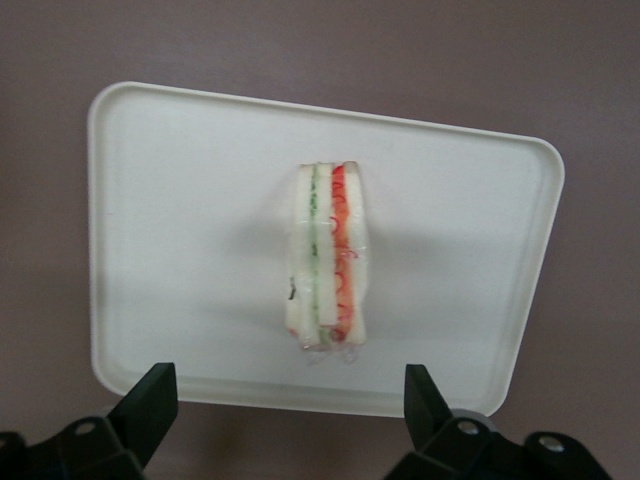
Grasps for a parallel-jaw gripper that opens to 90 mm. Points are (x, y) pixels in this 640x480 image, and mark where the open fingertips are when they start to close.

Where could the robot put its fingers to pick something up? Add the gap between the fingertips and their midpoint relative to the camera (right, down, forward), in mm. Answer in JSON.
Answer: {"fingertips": [[276, 251], [377, 254]], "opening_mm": 77, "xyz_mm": [3, 6, 296]}

